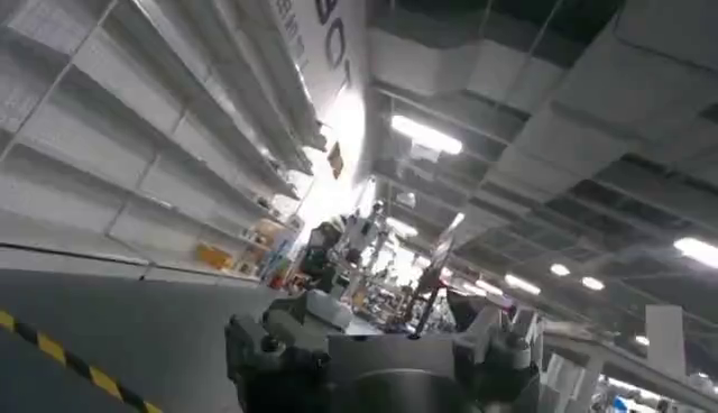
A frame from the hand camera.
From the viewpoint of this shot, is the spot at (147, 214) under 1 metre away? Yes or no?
no
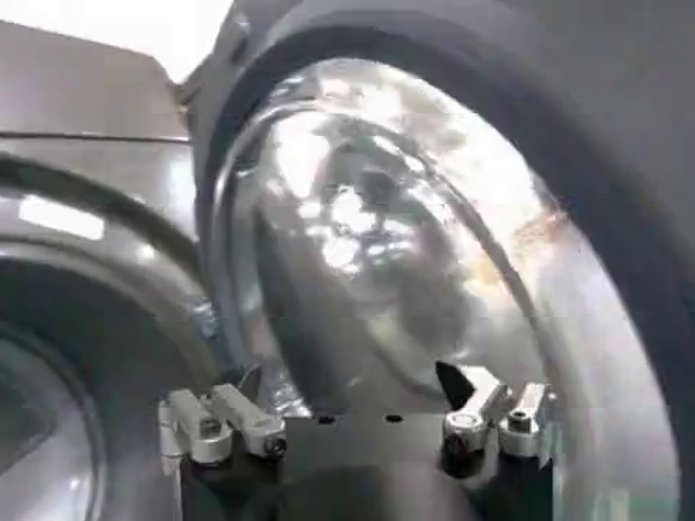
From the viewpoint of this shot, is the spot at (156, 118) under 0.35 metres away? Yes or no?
no
